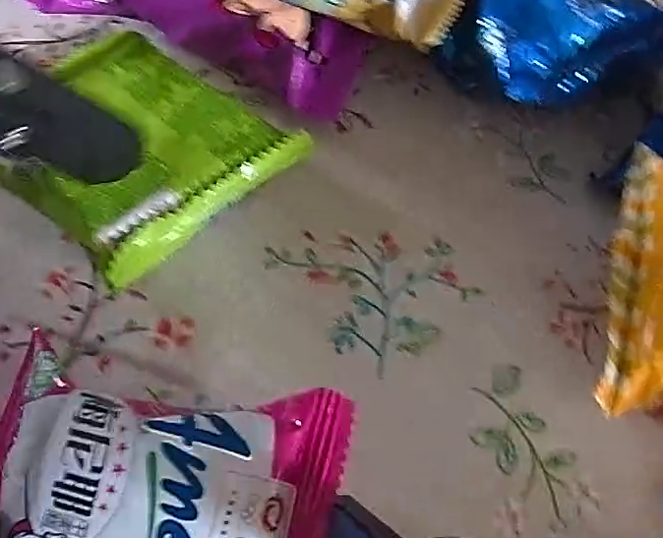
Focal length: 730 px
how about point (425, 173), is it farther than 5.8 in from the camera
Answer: Yep.
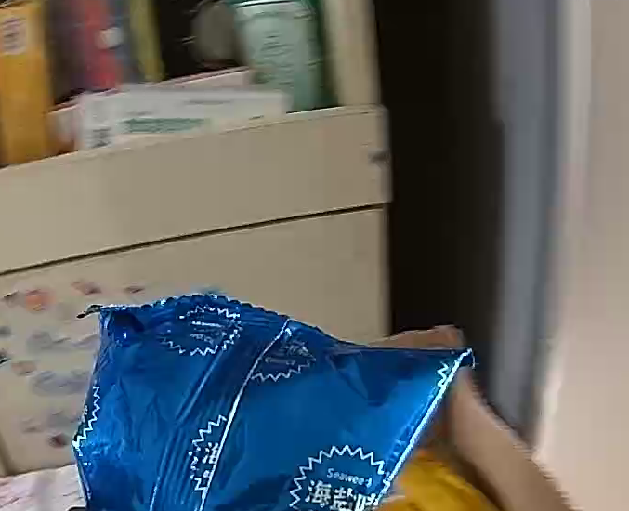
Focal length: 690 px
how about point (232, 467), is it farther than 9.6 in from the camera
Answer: Nope.
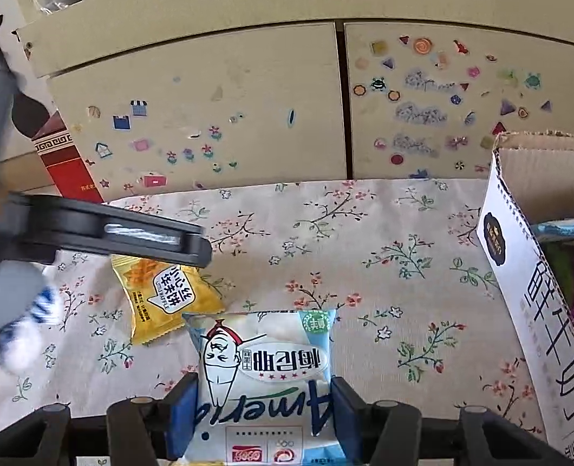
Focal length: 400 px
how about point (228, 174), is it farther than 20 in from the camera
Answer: Nope.
